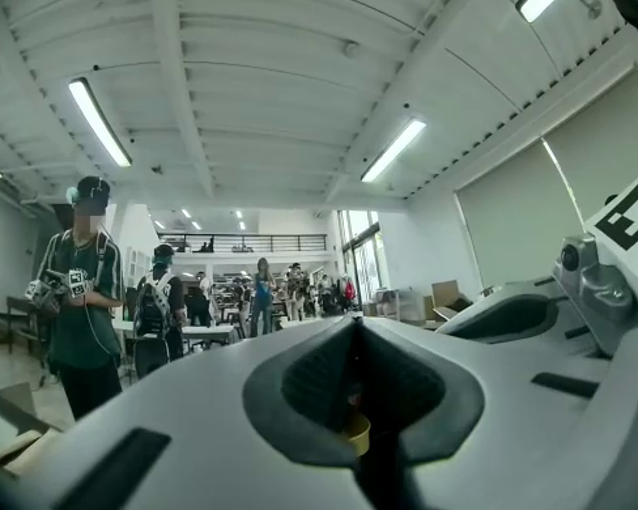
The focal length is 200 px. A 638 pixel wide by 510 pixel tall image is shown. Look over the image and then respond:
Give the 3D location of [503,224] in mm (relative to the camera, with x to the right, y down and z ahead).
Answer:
(3173, -423, 2492)

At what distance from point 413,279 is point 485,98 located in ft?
13.190

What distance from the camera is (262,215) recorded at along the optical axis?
5212 mm

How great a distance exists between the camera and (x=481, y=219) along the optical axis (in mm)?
2863

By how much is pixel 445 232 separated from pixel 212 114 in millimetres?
4400

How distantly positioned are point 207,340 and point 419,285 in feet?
14.452

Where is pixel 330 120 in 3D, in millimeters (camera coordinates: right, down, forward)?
(89, -1684, 2150)

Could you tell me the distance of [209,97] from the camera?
164.8cm

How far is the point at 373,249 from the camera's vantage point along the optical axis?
5176 mm

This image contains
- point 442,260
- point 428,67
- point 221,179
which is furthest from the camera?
point 442,260

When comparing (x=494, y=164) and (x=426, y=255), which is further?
(x=426, y=255)

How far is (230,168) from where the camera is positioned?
2.927m

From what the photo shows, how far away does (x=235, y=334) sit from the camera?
11.116 feet

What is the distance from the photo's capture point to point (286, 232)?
17.592 feet

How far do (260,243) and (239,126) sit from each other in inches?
140.44

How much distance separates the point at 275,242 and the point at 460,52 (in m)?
5.312

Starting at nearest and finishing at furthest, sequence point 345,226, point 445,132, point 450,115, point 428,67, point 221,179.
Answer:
point 428,67 < point 450,115 < point 445,132 < point 221,179 < point 345,226

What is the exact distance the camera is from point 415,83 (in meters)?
1.405

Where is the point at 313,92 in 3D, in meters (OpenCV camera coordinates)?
(-0.132, -1.736, 1.717)

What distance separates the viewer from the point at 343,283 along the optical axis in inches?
210.20

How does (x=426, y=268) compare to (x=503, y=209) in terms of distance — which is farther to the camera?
(x=426, y=268)

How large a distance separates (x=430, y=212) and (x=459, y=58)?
309.6 centimetres

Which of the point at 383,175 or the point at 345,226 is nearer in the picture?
the point at 383,175
